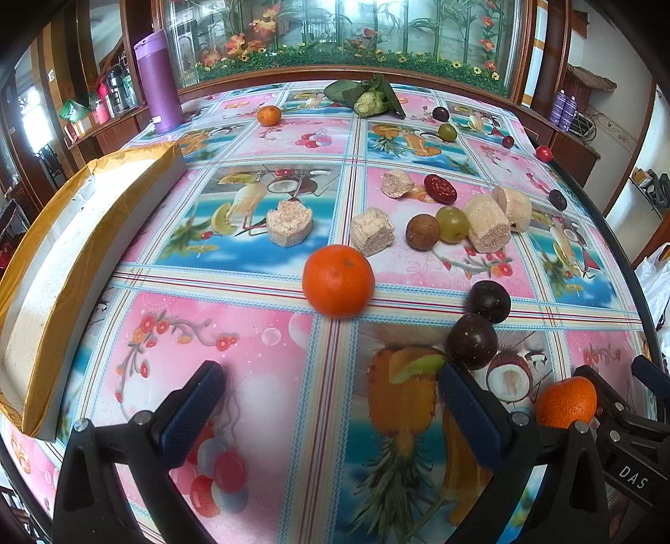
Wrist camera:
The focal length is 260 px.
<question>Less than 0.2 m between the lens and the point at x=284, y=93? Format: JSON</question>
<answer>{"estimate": false}</answer>
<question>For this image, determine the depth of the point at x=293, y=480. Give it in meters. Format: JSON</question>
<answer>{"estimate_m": 0.083}</answer>
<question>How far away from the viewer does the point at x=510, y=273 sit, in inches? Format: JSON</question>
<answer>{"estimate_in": 5.7}</answer>
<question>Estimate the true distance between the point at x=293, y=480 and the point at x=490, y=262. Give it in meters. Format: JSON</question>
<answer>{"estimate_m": 0.170}</answer>
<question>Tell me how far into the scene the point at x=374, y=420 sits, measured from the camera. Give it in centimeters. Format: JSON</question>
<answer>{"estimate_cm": 9.9}</answer>
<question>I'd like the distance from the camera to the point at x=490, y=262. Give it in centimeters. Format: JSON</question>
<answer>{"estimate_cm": 15.0}</answer>
